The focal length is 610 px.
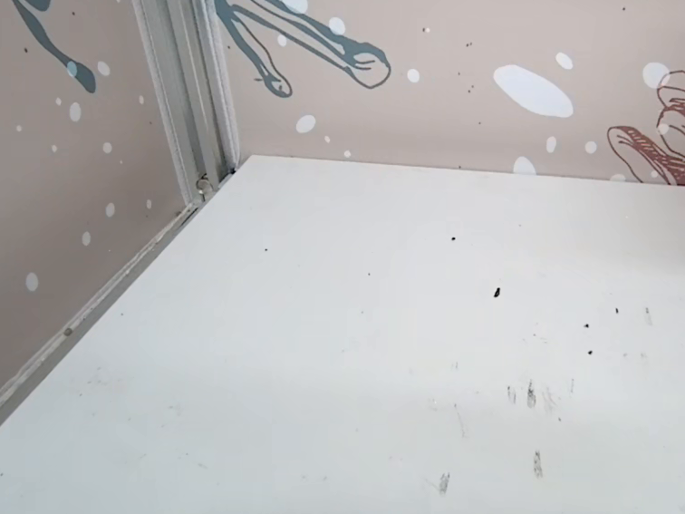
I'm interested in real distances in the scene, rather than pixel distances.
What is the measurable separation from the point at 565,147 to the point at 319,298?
9.57 inches

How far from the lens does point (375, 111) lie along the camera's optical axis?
0.502m

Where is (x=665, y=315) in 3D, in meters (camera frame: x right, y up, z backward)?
(0.176, -0.030, -0.308)

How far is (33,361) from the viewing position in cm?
41.6

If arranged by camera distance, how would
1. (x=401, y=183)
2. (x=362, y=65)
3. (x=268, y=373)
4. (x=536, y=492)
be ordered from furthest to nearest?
(x=362, y=65), (x=401, y=183), (x=268, y=373), (x=536, y=492)

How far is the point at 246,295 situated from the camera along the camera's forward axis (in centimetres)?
36.5

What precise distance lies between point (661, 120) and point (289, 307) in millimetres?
310

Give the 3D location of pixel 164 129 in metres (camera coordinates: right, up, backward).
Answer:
(-0.137, 0.096, -0.521)

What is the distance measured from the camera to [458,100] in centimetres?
47.7

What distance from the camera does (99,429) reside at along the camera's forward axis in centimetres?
29.6

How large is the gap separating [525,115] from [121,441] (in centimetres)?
34.8

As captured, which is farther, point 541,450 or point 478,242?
point 478,242

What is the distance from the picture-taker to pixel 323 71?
501mm

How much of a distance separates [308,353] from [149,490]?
0.301 ft

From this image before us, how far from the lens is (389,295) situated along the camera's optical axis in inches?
13.78

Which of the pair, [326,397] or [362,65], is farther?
[362,65]

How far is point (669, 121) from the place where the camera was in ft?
1.421

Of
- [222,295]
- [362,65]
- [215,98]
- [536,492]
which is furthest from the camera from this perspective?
[215,98]

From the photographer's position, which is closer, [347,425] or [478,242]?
[347,425]

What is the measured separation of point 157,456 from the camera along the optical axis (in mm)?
278

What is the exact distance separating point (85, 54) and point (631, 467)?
40.4cm

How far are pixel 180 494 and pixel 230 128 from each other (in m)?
0.341

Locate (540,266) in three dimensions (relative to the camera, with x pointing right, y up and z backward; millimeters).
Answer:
(121, -5, -355)
